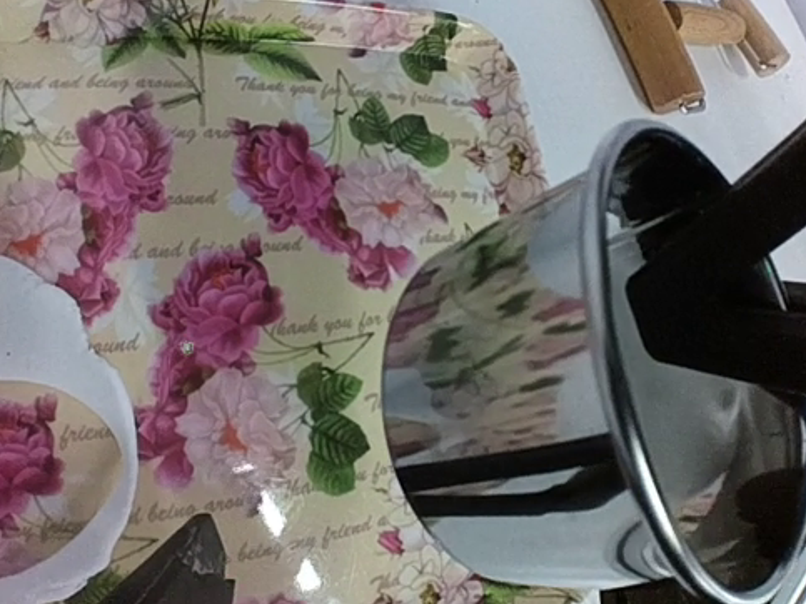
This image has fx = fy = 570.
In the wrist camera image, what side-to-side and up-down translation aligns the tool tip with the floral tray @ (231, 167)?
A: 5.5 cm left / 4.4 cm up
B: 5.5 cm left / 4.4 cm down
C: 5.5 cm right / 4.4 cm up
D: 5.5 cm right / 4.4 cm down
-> A
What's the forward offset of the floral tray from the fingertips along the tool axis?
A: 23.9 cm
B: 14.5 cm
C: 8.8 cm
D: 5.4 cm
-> C
